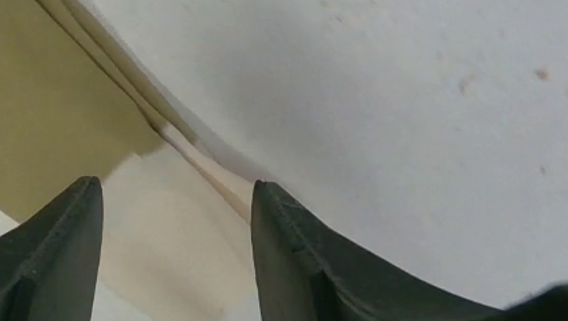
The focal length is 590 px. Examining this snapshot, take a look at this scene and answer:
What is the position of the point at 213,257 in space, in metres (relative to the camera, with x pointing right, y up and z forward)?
(-0.031, -0.042, 0.259)

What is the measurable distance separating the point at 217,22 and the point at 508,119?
4.83 inches

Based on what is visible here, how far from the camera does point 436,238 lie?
272 millimetres

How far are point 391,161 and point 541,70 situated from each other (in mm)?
66

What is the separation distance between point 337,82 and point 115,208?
103 mm

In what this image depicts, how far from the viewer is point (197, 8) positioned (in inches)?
8.30

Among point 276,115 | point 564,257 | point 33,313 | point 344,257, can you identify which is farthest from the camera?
point 564,257

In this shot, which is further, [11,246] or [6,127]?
[6,127]

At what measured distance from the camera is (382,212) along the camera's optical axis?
0.861 ft

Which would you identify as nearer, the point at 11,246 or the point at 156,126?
the point at 11,246

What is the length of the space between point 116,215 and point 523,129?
0.551ft

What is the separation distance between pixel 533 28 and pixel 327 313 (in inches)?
7.67

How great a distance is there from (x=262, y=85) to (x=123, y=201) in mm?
74

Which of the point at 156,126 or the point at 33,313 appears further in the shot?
the point at 156,126

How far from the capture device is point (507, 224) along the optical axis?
27.4 centimetres

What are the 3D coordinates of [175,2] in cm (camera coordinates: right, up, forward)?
(-3.9, 5.7, 20.8)

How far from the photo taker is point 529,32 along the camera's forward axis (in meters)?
0.236

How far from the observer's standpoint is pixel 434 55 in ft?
0.767

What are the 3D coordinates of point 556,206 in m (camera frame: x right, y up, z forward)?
(0.113, -0.019, 0.274)

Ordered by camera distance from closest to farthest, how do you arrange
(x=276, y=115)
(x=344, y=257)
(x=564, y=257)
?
(x=344, y=257) < (x=276, y=115) < (x=564, y=257)

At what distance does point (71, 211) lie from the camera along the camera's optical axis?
0.364ft

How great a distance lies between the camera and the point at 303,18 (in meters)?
0.219

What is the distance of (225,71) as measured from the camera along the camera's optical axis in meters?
0.223
